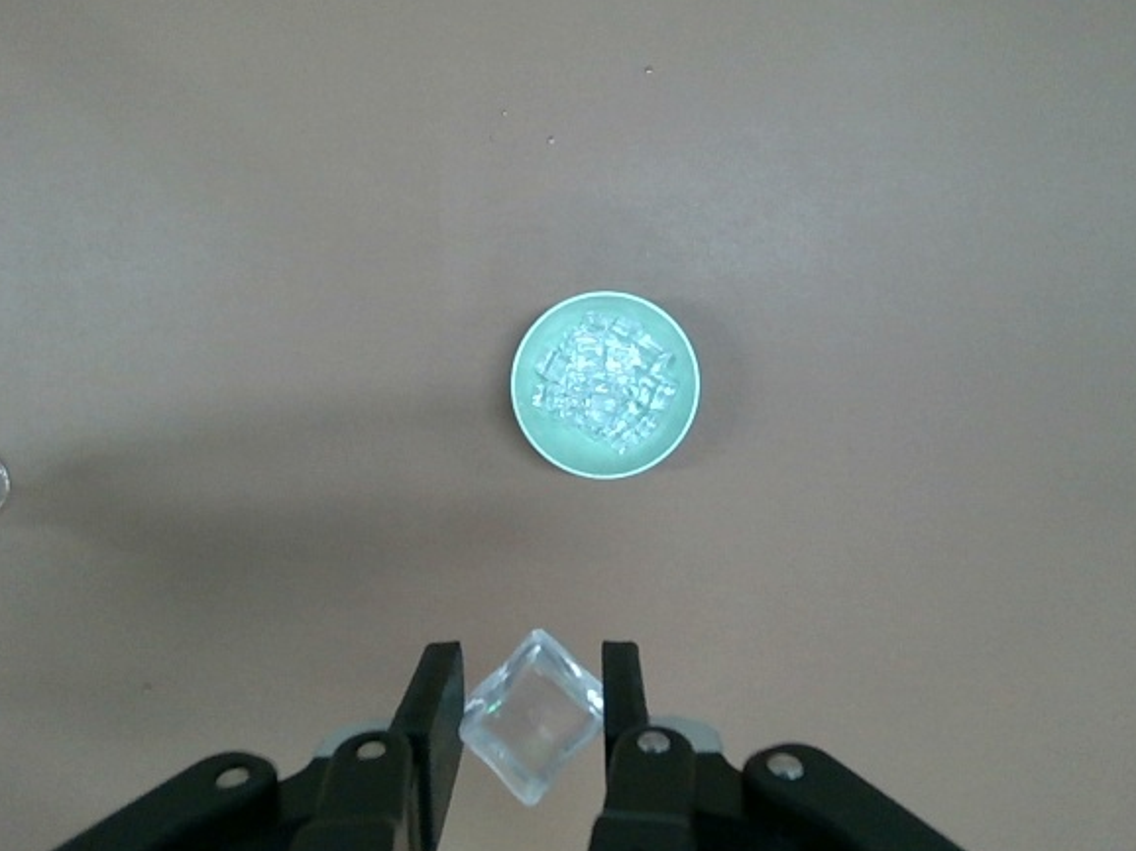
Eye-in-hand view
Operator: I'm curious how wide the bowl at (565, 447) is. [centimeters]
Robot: About 13.5 centimeters.
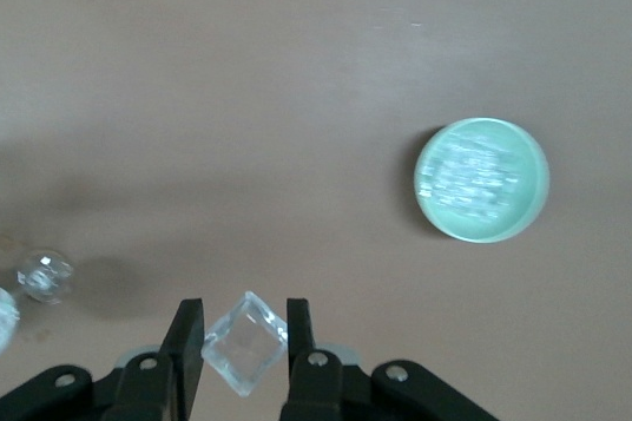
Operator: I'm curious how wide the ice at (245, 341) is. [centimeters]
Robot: About 3.2 centimeters.
